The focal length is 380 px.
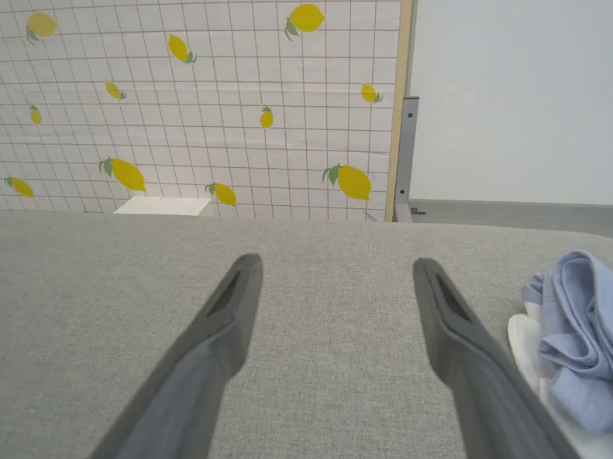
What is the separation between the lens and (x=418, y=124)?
1014 millimetres

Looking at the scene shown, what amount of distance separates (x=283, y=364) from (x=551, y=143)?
103.4 centimetres

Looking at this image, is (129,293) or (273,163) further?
(273,163)

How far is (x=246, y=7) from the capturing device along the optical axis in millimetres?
776

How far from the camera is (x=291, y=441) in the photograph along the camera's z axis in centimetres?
21.7

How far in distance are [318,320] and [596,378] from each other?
0.594 feet

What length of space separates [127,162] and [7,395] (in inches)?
33.04

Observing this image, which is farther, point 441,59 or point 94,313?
point 441,59

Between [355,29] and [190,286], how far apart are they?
2.130 feet

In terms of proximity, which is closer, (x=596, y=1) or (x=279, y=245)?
(x=279, y=245)

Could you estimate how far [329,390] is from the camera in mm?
243

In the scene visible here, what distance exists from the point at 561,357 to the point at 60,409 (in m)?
0.31

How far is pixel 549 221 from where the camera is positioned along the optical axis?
3.573 ft

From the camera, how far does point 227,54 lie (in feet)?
2.72

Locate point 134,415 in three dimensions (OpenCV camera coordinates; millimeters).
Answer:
(-27, 30, 62)

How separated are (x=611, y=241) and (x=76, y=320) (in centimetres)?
54.8

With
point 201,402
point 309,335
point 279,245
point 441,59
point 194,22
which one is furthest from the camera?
point 441,59

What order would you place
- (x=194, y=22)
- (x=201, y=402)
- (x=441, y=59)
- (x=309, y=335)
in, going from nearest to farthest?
(x=201, y=402) < (x=309, y=335) < (x=194, y=22) < (x=441, y=59)

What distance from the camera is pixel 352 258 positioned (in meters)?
0.38

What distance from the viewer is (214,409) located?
0.07 m

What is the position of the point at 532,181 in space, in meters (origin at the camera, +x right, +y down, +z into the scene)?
(0.633, -0.134, 1.042)

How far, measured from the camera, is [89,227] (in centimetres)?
45.4

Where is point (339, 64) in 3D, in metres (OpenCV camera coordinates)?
(0.071, -0.344, 0.801)
